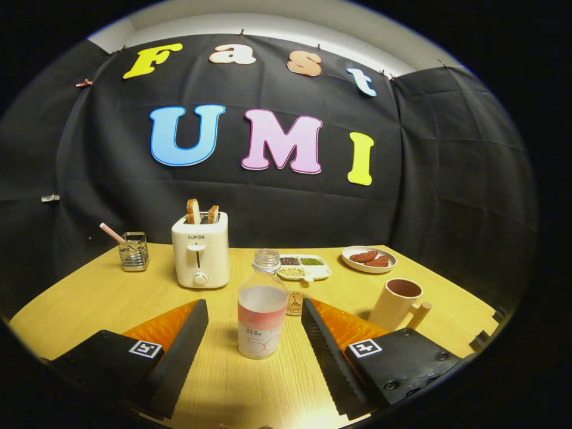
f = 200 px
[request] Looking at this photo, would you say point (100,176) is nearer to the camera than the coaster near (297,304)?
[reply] no
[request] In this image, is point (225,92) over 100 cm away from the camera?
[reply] no
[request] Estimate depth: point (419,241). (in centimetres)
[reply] 97.0 cm
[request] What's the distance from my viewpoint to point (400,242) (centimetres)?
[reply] 106.7 cm
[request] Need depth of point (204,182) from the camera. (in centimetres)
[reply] 66.9 cm
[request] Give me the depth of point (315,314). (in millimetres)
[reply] 112 mm
